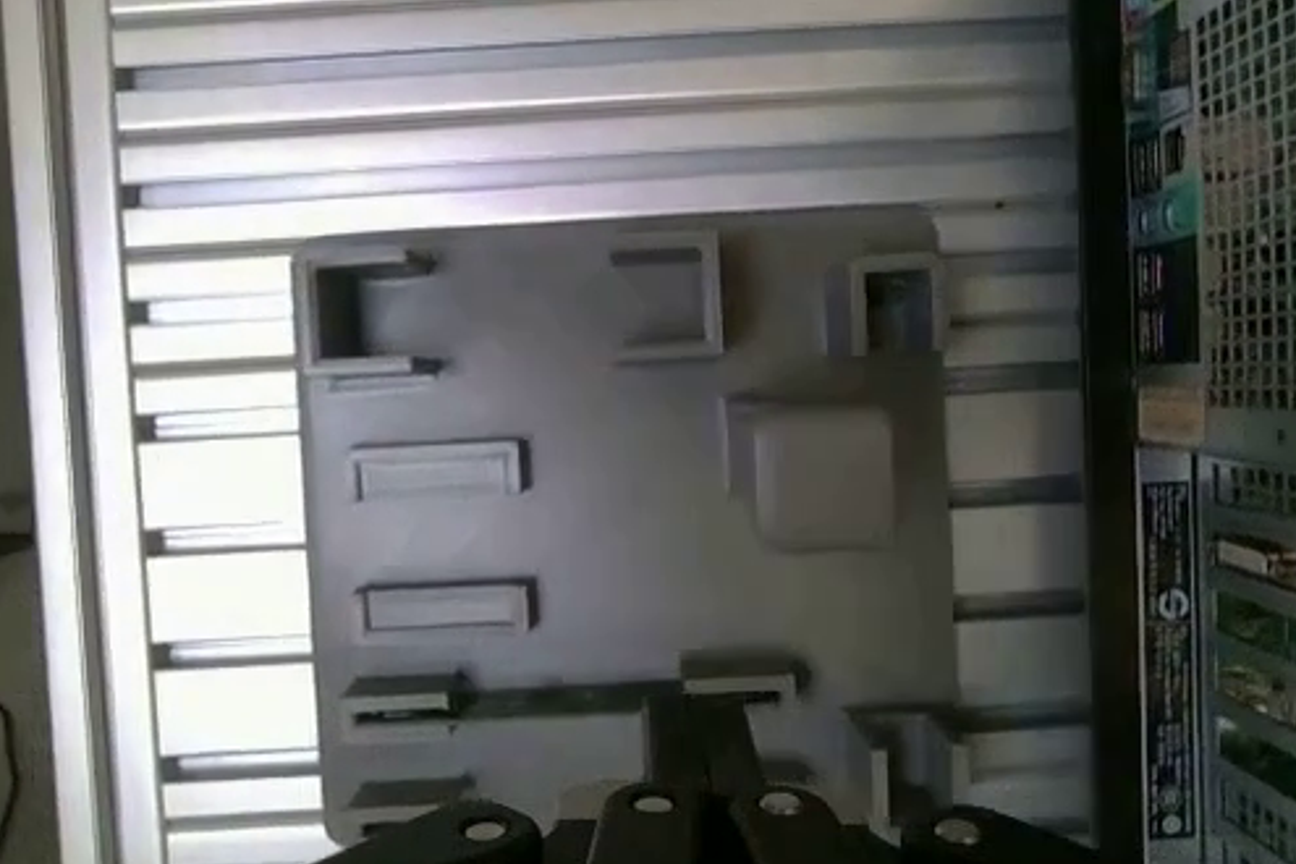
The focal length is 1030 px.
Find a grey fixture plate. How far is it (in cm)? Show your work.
Pixel: (645, 409)
Endpoints: (310, 540), (945, 504)
Span in pixels = sqrt((945 - 310)^2 + (540 - 504)^2) = 636 px
Real span: about 21.5 cm
Depth = focal length * real span / span in pixels = 1030 * 21.5 / 636 = 34.8 cm
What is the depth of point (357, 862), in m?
0.09
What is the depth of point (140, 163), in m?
0.35
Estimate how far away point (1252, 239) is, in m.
0.27
